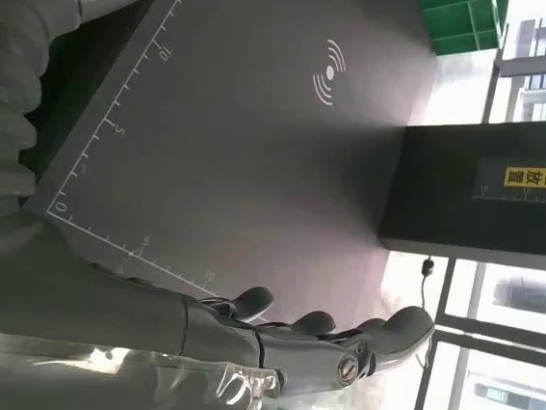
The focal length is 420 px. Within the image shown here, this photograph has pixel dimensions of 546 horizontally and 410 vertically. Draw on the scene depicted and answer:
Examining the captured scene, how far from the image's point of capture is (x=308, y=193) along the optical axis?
0.32 meters

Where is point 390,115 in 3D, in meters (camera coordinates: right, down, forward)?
(0.122, -0.093, 0.421)

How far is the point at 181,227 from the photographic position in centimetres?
22.8

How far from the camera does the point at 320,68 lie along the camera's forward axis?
32.0 centimetres

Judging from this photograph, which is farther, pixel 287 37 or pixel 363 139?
pixel 363 139

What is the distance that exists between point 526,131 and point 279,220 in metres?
0.27

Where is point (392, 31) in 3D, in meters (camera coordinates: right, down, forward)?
(0.121, -0.175, 0.412)

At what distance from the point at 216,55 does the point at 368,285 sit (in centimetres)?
26.6

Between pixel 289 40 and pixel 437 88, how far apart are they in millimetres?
322

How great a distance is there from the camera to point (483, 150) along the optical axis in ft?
1.30

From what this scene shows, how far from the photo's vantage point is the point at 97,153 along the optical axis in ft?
0.64

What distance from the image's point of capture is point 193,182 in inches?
9.21

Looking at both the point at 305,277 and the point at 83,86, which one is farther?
the point at 305,277

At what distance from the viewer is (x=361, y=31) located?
0.36 meters

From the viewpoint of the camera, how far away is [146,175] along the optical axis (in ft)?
0.70

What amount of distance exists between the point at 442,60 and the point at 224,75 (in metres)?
0.41

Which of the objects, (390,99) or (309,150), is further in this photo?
(390,99)

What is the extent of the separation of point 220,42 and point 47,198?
0.13 meters

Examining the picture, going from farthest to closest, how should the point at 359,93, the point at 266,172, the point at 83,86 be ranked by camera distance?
the point at 359,93 → the point at 266,172 → the point at 83,86

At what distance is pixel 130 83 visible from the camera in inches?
8.03

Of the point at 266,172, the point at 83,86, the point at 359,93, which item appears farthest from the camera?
the point at 359,93

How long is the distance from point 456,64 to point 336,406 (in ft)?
1.63

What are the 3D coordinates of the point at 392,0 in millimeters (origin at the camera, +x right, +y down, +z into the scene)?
(120, -204, 407)
